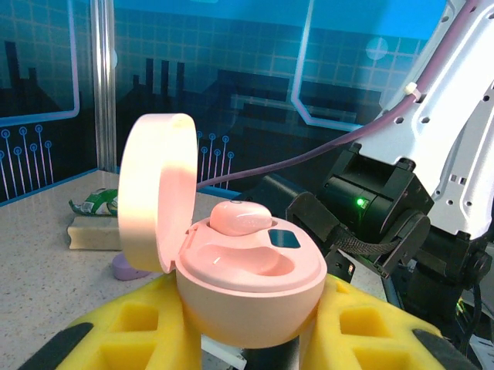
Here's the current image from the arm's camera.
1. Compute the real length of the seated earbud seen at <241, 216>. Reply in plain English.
Measured along its longest side, the seated earbud seen at <241, 216> is about 19 millimeters.
